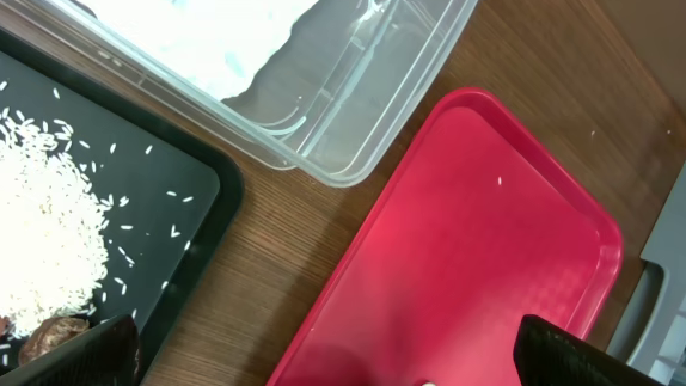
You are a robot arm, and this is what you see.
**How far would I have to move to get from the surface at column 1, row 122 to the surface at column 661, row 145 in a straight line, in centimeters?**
62.2 cm

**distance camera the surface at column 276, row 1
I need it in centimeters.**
25.1 cm

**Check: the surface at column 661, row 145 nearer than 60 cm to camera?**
yep

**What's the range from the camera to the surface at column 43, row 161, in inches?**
8.7 in

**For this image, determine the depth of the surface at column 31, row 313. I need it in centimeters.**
22.1 cm

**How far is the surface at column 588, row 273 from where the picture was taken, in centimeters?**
42.7 cm

